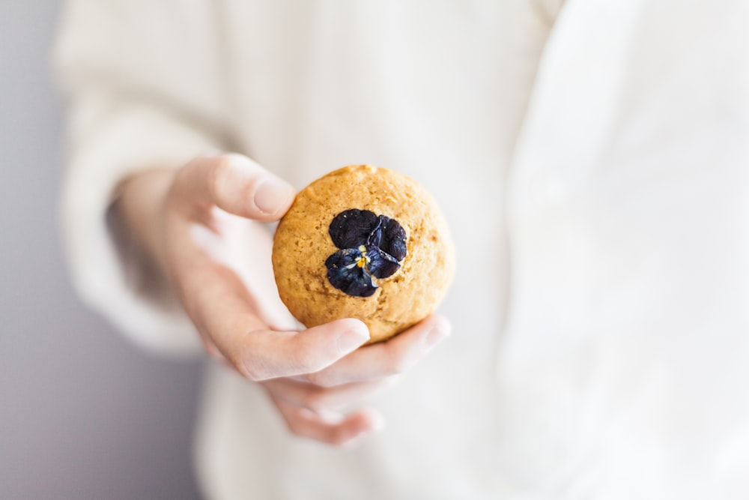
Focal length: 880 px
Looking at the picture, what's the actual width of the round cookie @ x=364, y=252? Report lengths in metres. 0.066 m.
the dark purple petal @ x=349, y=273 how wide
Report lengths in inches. 0.6 in.
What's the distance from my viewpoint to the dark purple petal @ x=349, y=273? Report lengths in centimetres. 31.8 cm.
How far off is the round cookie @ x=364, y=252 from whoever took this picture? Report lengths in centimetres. 31.5 cm.
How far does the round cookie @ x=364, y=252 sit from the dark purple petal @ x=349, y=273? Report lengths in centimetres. 1.0 cm.
